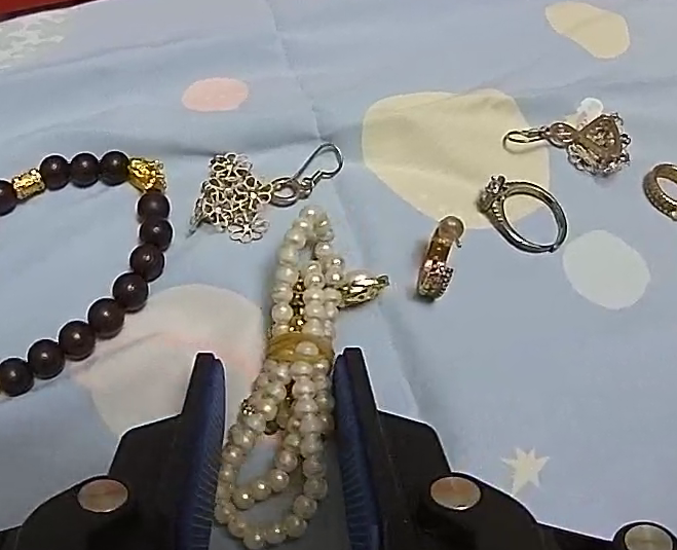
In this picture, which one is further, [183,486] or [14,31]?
[14,31]

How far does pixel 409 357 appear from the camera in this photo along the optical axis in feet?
0.45

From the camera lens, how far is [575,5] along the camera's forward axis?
0.701 feet

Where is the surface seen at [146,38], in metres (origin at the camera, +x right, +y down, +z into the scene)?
(-0.059, -0.073, 0.181)

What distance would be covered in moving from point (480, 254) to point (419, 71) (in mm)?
64

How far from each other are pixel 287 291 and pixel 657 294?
0.10 metres

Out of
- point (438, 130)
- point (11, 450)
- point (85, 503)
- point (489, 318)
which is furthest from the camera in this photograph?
point (438, 130)

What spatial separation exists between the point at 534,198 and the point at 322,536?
10.0 centimetres

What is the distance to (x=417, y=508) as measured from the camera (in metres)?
0.08

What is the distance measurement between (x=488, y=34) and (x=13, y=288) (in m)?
0.16

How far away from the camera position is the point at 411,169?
163 millimetres

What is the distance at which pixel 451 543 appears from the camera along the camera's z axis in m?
0.07

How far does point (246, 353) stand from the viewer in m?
0.13

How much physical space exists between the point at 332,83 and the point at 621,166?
3.47 inches

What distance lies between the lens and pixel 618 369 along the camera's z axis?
0.14m

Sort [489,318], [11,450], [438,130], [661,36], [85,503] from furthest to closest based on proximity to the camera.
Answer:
1. [661,36]
2. [438,130]
3. [489,318]
4. [11,450]
5. [85,503]

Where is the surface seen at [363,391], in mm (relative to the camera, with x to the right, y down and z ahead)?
(4, 20, 107)

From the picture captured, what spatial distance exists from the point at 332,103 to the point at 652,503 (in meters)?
0.13

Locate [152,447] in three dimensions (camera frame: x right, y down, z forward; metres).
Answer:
(-0.028, 0.027, 0.092)

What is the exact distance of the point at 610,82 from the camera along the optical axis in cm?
19.2

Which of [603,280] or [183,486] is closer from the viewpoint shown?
[183,486]

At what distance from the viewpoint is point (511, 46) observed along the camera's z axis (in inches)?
7.66

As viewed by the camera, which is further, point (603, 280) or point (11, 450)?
point (603, 280)
